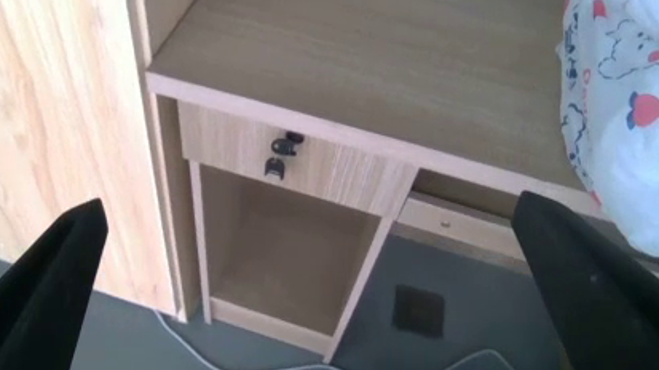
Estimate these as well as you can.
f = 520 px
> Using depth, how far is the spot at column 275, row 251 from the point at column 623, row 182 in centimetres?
Just about 84.5 cm.
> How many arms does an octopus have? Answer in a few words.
It has eight arms
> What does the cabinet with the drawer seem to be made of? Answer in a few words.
Light wood or wood-effect board
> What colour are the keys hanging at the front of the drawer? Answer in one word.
Black
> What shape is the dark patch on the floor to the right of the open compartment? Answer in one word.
Square
